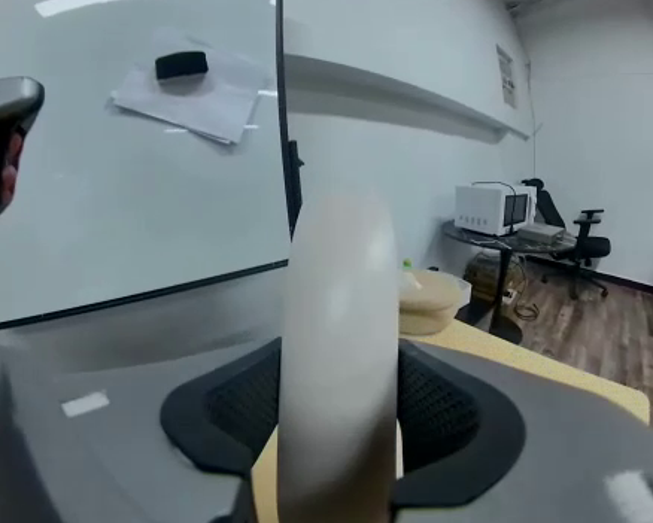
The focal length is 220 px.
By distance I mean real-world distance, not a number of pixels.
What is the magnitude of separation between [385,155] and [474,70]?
1.002 metres

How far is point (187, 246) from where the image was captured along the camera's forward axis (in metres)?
0.486

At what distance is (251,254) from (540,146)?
2.969m

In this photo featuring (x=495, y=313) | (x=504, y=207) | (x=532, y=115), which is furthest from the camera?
(x=532, y=115)

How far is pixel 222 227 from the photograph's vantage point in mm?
513

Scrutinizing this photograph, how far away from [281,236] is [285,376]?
0.522m

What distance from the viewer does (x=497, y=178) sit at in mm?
1627

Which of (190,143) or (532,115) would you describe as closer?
(190,143)

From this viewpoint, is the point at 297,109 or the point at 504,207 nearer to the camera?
the point at 297,109

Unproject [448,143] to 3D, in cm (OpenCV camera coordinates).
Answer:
(79.4, -76.7, 123.1)

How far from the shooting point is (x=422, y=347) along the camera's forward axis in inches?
3.39

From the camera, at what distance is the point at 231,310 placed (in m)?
0.865

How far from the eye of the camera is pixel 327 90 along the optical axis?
0.807 meters

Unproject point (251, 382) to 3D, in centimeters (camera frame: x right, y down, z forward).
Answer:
(-2.7, 4.3, 7.5)

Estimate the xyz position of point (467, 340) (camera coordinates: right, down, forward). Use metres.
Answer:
(0.264, 0.157, 0.376)

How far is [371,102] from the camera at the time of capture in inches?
36.17

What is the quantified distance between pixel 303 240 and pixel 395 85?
113.5 centimetres

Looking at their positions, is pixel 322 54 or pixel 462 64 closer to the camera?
pixel 322 54

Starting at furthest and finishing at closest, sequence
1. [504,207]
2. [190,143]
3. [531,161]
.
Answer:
[531,161], [504,207], [190,143]

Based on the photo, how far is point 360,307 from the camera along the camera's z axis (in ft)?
0.286

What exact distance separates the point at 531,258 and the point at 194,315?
312.6cm

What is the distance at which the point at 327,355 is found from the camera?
0.083 m

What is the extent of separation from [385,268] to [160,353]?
1021 mm
